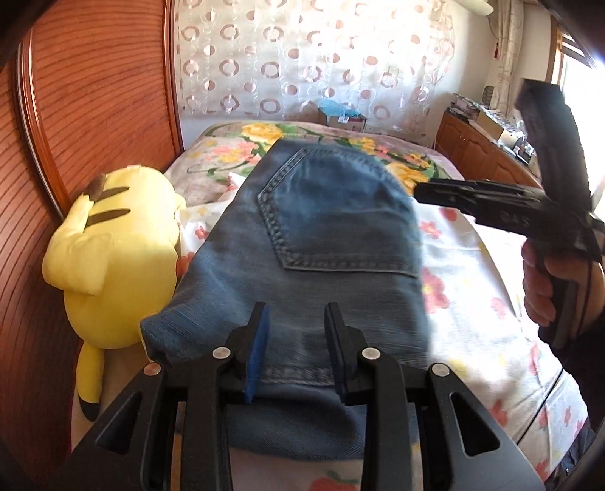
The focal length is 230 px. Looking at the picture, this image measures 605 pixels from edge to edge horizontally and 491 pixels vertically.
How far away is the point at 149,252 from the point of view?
332mm

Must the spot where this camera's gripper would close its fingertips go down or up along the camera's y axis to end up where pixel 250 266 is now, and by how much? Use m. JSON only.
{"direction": "up", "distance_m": 0.027}

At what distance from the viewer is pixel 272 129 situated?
3.386ft

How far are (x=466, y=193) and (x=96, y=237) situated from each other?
1.419 feet

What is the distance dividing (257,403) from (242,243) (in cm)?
10.6

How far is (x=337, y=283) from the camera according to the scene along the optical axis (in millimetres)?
144

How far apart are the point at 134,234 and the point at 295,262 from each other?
32.1 centimetres

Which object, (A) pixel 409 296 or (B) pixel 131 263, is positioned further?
(B) pixel 131 263

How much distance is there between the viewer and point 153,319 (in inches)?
3.72

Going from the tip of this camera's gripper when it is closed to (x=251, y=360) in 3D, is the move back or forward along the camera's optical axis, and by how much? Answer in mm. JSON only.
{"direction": "back", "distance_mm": 54}

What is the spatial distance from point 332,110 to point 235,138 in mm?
998

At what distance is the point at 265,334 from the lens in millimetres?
104

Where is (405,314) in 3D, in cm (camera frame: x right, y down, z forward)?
(6.5, 3.6, 12.6)

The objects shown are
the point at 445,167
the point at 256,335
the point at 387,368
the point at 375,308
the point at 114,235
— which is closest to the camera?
the point at 387,368

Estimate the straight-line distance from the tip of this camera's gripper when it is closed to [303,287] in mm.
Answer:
19

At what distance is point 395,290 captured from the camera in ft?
0.448

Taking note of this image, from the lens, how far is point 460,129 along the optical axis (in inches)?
55.05

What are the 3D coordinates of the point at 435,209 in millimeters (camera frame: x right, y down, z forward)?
(209, -67, 301)

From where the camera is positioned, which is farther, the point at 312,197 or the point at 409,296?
the point at 312,197

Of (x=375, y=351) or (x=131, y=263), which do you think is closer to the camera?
(x=375, y=351)

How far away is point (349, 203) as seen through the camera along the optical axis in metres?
0.190

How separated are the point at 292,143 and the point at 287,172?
0.047 meters

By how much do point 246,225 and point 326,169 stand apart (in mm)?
91

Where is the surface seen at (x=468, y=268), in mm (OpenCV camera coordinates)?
(207, 18, 225)

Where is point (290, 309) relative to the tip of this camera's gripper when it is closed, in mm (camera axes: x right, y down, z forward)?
(-3, -3, 1)

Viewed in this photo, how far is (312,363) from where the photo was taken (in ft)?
0.348

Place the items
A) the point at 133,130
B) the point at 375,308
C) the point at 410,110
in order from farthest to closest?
the point at 410,110 > the point at 133,130 > the point at 375,308
